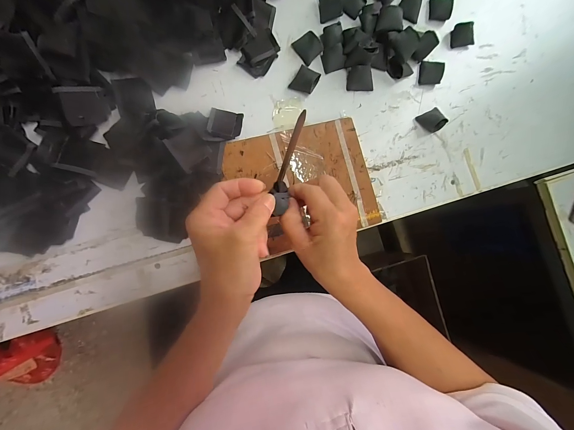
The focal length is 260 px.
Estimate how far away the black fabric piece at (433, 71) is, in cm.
44.4
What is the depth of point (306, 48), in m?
0.41
